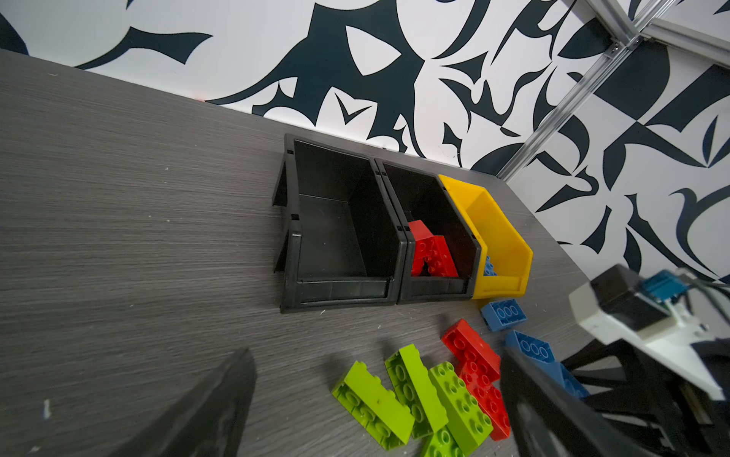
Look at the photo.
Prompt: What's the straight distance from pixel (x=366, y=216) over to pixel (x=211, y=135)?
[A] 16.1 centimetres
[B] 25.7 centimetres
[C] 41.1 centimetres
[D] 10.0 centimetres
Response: B

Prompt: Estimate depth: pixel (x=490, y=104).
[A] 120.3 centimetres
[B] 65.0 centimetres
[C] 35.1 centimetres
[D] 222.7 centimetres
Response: B

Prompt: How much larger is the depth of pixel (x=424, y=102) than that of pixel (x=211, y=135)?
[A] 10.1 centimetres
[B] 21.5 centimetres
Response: B

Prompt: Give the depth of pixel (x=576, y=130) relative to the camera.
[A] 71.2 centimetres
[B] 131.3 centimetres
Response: A

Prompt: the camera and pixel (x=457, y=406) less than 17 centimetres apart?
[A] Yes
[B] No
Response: B

